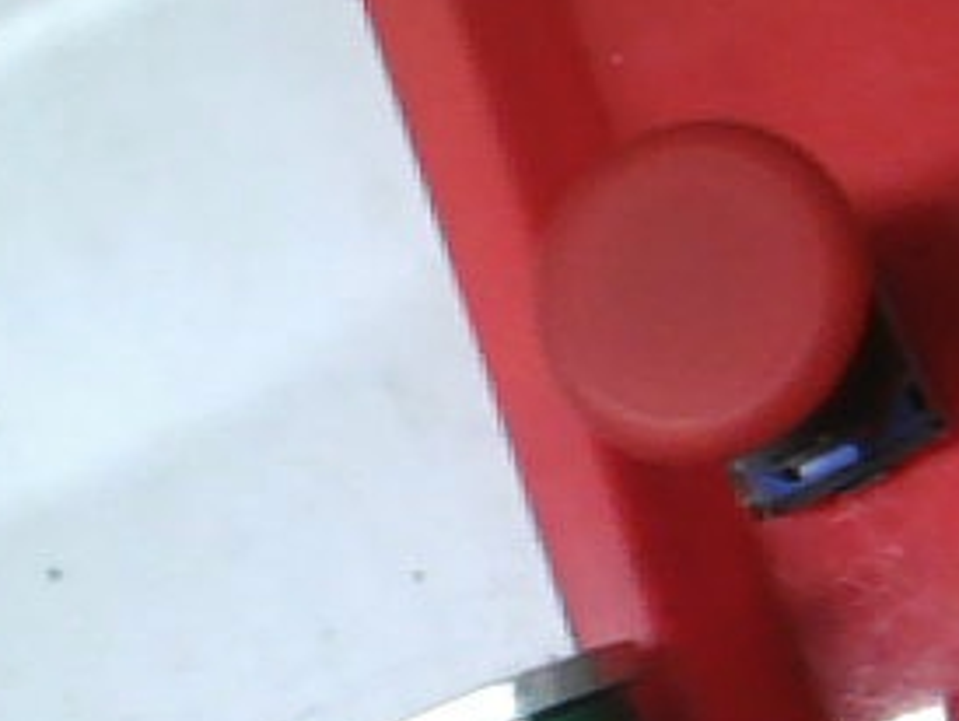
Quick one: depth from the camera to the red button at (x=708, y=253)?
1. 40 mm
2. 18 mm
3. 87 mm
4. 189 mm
4.
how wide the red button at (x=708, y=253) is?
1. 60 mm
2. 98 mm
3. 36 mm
3.
